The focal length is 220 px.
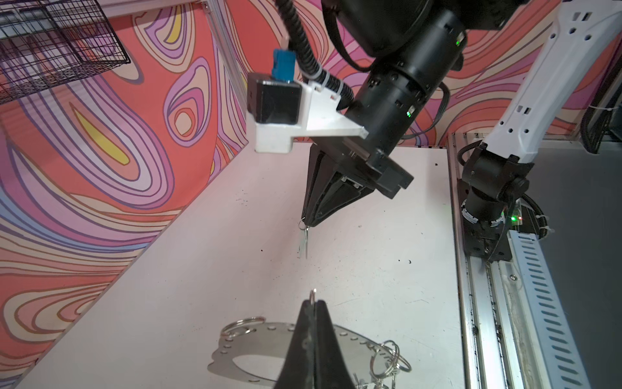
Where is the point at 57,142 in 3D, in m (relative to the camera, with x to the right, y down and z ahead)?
(-0.523, -0.092, 0.444)

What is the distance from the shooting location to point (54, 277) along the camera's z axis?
1.488ft

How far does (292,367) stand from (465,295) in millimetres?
411

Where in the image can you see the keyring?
(244,321)

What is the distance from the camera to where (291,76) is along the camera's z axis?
144 millimetres

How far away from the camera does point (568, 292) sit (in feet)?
1.107

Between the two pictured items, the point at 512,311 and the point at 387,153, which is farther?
the point at 512,311

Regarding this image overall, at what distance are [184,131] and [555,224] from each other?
0.935 meters

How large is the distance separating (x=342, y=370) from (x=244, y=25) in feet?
2.858

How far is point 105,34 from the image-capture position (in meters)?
0.481

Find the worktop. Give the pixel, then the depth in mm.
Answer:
(236,269), 477 mm

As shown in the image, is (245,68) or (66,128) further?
(245,68)

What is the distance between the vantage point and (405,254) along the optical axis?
42.9 centimetres

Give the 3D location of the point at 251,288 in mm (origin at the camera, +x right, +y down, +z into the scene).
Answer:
(-124, 185, 439)

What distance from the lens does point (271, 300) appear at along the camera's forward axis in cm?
41.4

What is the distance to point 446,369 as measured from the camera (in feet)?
0.990

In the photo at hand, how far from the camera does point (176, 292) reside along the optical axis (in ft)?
1.527

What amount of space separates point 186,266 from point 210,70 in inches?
23.53

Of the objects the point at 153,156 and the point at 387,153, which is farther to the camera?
the point at 153,156
